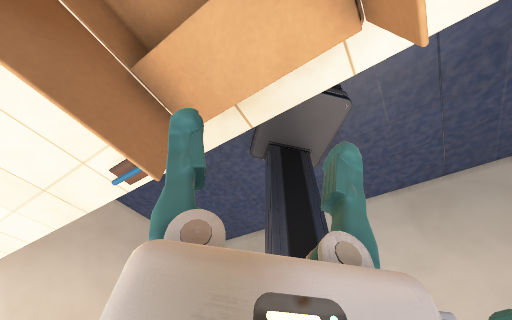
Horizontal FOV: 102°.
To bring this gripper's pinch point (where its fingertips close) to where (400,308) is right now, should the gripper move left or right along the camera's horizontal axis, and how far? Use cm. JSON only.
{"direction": "right", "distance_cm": 2.5}

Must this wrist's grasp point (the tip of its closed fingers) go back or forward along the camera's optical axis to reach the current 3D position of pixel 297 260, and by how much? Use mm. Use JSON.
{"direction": "back", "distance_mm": 72}

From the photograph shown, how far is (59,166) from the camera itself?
0.408m

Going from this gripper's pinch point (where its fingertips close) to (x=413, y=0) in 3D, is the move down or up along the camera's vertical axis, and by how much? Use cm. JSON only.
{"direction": "up", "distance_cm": 7.0}

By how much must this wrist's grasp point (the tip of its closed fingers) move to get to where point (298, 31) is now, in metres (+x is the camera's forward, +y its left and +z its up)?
(0.067, -0.032, 0.104)

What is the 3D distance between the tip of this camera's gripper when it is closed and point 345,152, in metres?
0.043

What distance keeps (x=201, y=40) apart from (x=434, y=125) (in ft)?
5.183

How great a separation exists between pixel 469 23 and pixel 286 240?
1244 mm

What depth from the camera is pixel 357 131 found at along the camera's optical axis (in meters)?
1.330

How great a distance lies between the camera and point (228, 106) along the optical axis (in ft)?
0.791

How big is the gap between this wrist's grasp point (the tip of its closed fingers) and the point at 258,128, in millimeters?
938

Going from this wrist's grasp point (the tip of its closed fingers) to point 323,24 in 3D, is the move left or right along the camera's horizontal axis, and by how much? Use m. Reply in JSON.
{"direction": "right", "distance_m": 0.053}

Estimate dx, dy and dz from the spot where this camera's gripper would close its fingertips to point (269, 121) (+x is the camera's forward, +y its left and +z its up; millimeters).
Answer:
(897, -59, 176)

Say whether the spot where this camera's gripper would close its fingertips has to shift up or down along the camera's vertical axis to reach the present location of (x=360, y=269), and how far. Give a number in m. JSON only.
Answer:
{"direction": "down", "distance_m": 0.039}

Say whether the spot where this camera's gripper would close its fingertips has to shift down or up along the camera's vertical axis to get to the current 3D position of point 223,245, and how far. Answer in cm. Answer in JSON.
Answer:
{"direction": "down", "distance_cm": 3.7}

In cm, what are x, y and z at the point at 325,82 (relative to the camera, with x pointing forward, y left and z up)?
(28.3, -9.4, 10.5)

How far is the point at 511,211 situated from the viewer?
123.9cm

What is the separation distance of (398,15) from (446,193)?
1873 millimetres

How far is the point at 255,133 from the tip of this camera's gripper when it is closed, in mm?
956

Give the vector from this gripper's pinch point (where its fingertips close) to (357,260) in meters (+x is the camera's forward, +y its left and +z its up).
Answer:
(-0.054, -0.026, -0.044)
